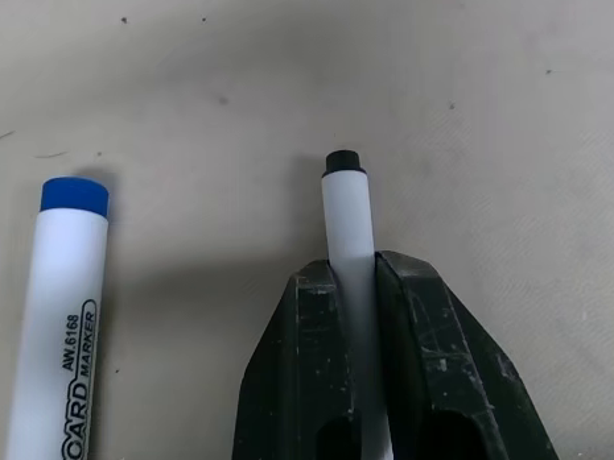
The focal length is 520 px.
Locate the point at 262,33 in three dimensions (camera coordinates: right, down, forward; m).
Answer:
(-0.011, -0.049, 0.129)

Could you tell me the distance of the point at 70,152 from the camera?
12.2 cm

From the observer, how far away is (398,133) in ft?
0.390

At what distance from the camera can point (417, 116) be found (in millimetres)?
120

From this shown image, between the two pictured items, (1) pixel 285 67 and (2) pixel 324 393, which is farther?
(1) pixel 285 67

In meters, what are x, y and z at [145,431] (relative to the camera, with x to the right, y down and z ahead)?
(-0.032, 0.040, 0.103)

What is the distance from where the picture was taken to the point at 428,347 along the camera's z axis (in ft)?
0.226

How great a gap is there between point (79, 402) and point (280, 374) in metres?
0.053

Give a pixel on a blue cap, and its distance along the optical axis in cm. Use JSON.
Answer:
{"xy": [74, 195], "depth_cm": 10.7}

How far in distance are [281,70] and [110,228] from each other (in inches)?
2.16

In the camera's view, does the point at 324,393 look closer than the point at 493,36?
Yes

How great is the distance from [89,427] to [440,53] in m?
0.113

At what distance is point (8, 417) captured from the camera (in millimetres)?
106

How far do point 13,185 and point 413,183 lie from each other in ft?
0.302

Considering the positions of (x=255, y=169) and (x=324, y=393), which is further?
(x=255, y=169)

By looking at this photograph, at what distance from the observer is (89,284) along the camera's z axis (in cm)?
10.5

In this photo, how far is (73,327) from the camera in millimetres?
101

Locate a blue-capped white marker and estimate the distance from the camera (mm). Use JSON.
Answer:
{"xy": [58, 334], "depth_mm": 100}

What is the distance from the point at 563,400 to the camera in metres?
0.101
